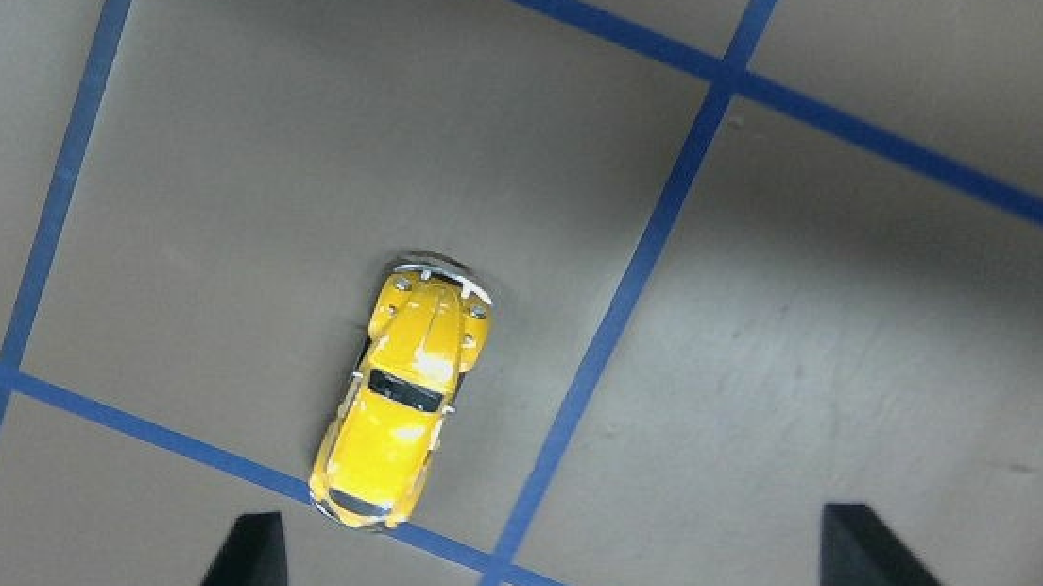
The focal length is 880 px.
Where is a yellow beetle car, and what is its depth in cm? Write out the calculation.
Location: (431, 316)
Edges: (348, 526), (454, 261)
Span in pixels = √((454 − 348)² + (526 − 261)²) = 285 px
Physical span ≈ 12.0 cm
Distance = focal length × physical span ÷ span in pixels = 880 × 12.0 ÷ 285 = 37.1 cm
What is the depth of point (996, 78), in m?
0.351
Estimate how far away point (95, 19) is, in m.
0.356
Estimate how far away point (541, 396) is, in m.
0.388
